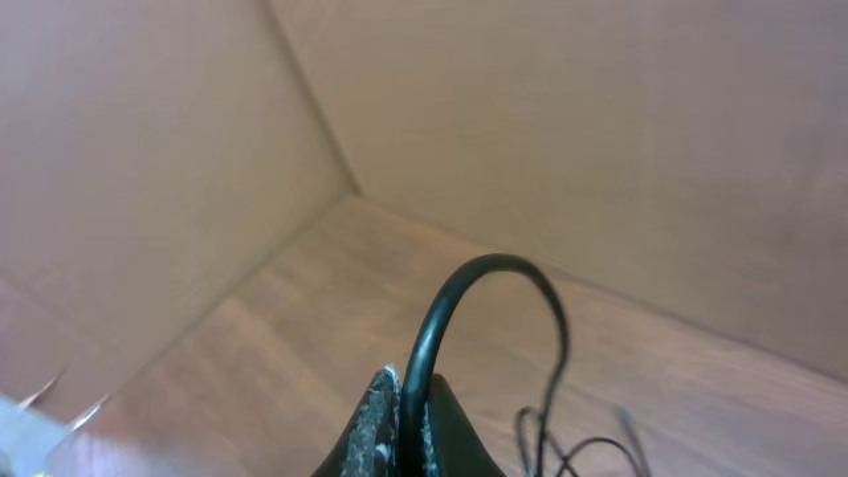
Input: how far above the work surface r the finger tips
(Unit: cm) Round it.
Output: Approximately 49 cm.
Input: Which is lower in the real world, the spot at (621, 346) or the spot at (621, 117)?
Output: The spot at (621, 346).
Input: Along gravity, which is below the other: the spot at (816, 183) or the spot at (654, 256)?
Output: The spot at (654, 256).
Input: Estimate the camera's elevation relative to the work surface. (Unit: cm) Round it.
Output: Approximately 58 cm.
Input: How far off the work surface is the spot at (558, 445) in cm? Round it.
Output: Approximately 0 cm.
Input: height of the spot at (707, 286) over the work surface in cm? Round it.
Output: Approximately 8 cm.
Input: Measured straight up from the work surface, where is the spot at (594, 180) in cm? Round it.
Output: Approximately 21 cm.
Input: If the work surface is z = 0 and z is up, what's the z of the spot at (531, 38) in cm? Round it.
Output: Approximately 39 cm.
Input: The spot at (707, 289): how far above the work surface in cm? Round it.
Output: Approximately 7 cm.
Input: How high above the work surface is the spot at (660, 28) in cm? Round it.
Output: Approximately 40 cm.
